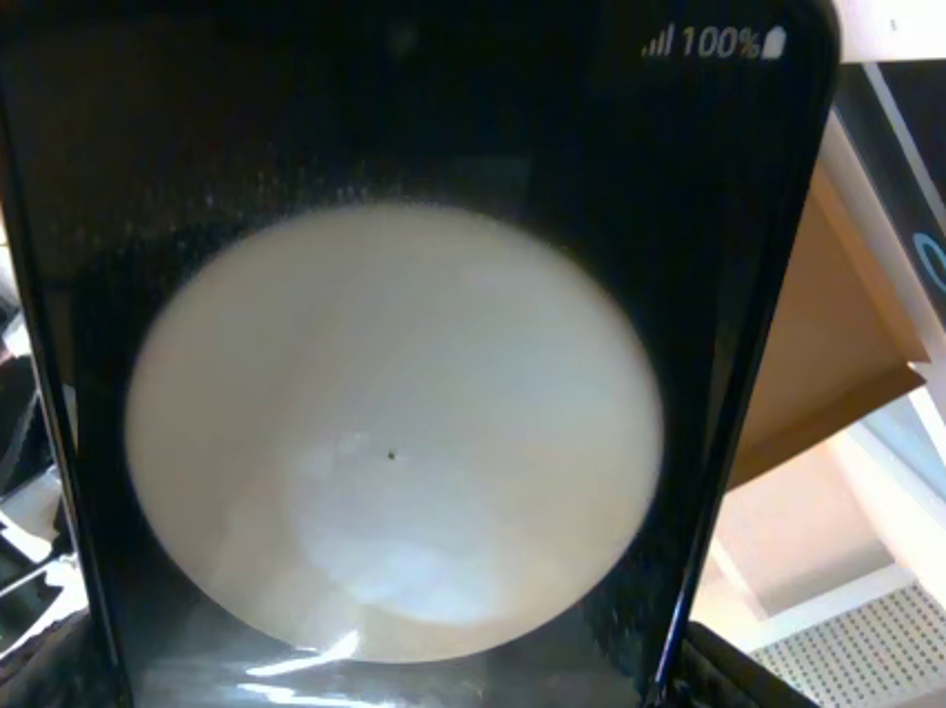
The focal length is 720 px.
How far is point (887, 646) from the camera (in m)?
2.02
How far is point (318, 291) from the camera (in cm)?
6.8
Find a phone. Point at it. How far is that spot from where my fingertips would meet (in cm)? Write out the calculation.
Where the fingertips would meet: at (393, 656), depth ~ 9.5 cm
Phone: at (607, 123), depth ~ 6.1 cm
Forward = object depth - fingertip depth = 6.1 - 9.5 = -3.4 cm
Right of the fingertips ~ 1.9 cm
Down from the fingertips ~ -5.7 cm
Distance = sqrt(forward**2 + right**2 + down**2) = sqrt((-3.4)**2 + 1.9**2 + (-5.7)**2) = 6.9 cm
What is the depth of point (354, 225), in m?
0.07
